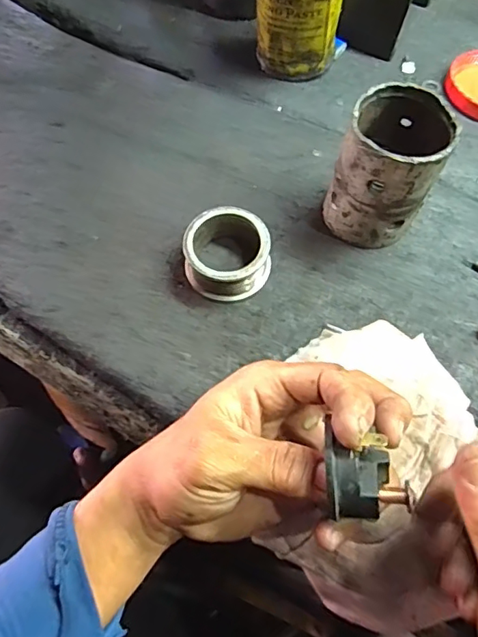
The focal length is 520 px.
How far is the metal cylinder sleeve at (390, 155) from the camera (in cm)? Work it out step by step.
Edge pixels: (419, 85), (359, 248)
True size ≈ 12.5 cm
Apparent size = √((419 − 359)² + (248 − 85)²) = 174 px
Depth = focal length × true size / apparent size = 520 × 12.5 / 174 = 37.4 cm
